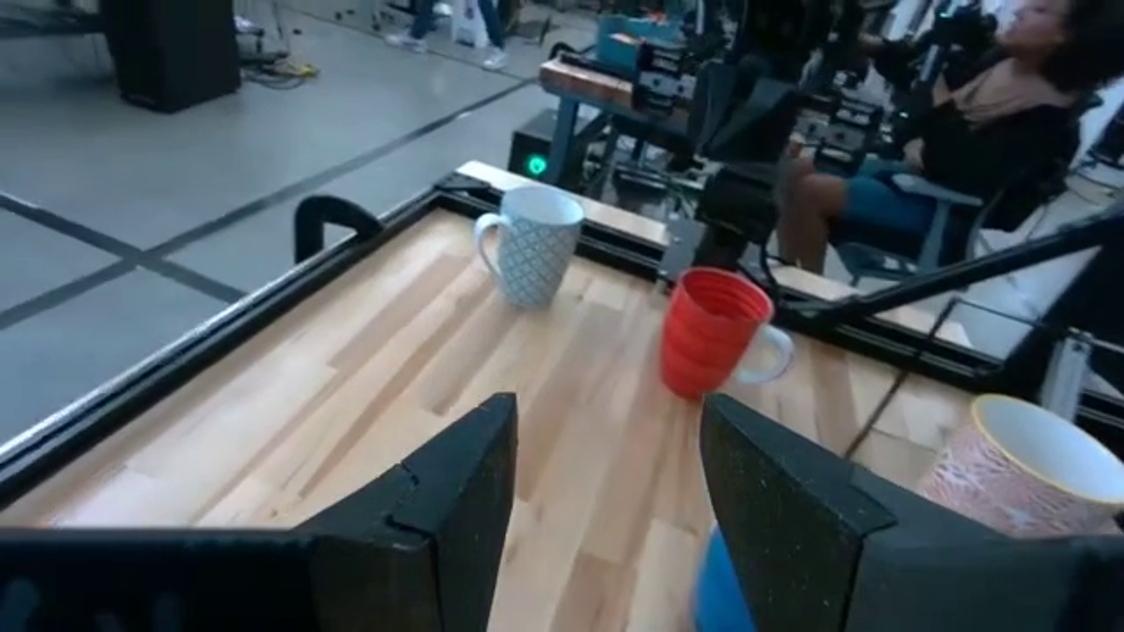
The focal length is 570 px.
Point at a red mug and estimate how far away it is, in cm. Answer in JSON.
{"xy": [696, 323], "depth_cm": 48.5}
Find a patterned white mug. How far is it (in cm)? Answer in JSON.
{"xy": [540, 216], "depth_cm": 59.2}
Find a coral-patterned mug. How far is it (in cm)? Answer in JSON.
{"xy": [1024, 473], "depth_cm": 32.1}
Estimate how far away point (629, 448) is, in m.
0.475
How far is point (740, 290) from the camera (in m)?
0.534
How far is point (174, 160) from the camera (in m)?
2.484
